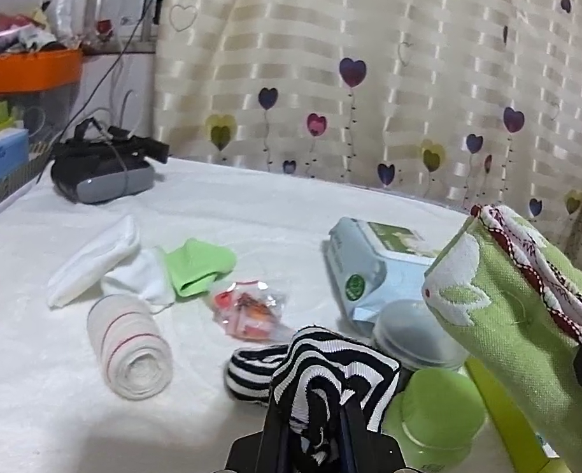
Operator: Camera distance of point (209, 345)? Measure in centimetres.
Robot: 28.4
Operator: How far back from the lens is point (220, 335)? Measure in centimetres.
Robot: 29.8
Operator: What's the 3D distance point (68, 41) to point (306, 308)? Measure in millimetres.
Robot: 778
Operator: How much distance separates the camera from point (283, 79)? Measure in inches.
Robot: 29.1
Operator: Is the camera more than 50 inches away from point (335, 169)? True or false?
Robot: false
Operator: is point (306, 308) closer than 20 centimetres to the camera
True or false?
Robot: false
